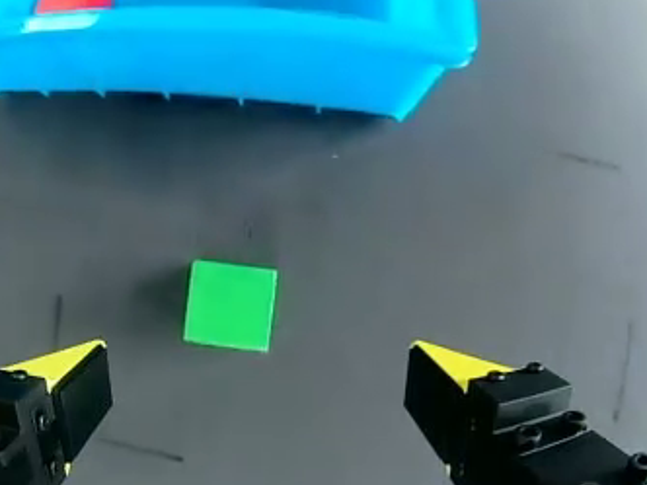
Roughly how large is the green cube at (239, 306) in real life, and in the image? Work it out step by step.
True span ≈ 3.1 cm
Endpoints: (185, 300), (272, 310)
Span in the image = sqrt((272 - 185)^2 + (310 - 300)^2) = 88 px
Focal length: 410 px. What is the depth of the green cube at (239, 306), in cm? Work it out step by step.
Depth = focal length * true span / span in the image = 410 * 3.1 / 88 = 14.4 cm
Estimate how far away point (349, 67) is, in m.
0.136
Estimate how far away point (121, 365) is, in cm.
16.4
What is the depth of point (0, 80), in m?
0.167
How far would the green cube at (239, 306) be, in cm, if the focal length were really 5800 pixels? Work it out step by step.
Depth = focal length * true span / span in the image = 5800 * 3.1 / 88 = 204.3 cm
